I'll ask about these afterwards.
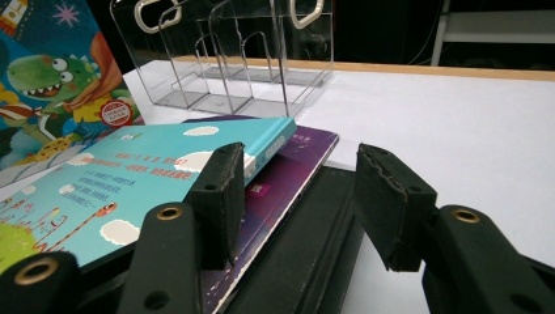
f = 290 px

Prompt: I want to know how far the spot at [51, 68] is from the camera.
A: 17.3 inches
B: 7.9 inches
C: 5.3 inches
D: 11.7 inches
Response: D

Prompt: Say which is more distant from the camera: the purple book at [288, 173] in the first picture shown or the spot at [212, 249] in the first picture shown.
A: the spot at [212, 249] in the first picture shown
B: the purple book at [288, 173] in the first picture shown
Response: B

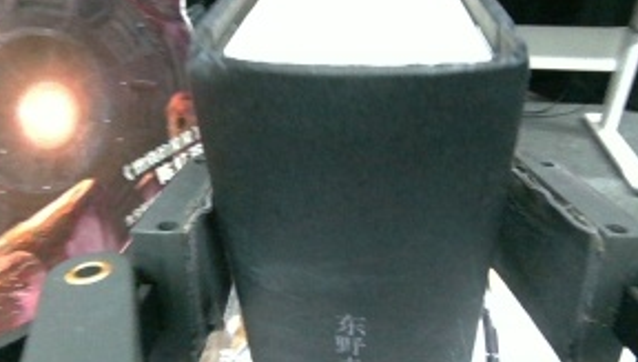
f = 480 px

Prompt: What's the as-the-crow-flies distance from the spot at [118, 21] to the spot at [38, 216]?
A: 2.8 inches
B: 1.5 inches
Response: A

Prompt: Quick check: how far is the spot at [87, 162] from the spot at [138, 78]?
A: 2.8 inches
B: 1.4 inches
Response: B

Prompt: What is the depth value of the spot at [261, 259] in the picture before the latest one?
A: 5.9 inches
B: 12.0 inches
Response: A

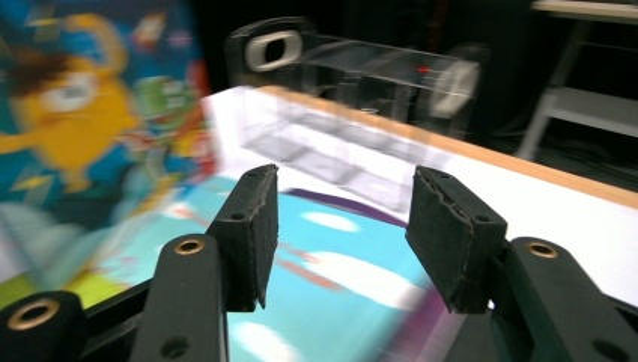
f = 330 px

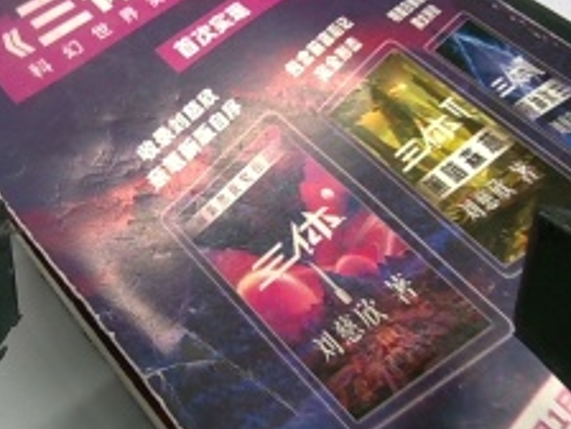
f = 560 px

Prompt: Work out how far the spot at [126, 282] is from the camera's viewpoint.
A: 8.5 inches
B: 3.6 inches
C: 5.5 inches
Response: C

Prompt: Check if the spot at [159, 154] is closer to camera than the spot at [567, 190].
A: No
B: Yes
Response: B

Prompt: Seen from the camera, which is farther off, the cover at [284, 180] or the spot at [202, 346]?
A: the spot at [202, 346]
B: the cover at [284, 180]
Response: B

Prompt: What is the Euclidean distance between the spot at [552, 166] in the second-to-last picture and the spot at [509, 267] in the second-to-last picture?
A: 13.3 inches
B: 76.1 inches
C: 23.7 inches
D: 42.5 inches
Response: B

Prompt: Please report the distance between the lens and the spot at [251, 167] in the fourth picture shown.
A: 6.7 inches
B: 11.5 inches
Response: A

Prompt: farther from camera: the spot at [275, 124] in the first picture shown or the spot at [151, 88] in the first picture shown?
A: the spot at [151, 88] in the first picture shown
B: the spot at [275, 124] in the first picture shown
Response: A

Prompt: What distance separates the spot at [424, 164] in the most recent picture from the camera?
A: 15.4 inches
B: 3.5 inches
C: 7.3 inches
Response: C

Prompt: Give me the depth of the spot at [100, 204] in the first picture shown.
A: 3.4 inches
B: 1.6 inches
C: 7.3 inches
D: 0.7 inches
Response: C

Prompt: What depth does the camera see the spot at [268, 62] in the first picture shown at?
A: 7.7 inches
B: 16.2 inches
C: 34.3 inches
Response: B

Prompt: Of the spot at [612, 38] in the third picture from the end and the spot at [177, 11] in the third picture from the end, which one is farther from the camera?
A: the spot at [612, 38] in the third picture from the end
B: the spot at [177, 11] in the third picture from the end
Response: A

